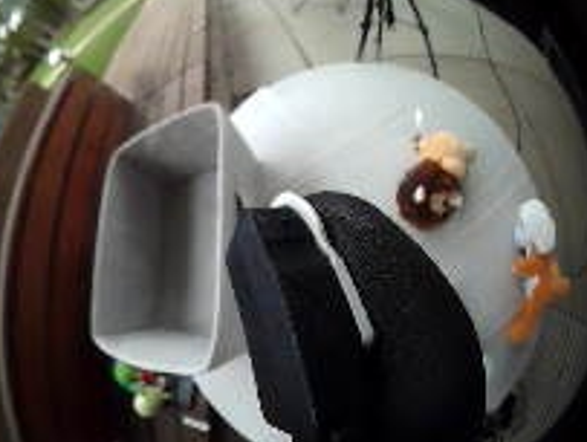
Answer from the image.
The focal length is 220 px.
pixel column 96, row 397 to pixel column 166, row 85 straight line (cm): 186.6
depth to pixel column 166, row 85 (cm): 113.8
pixel column 36, row 189 to pixel column 114, row 134 straight line (cm): 61.7
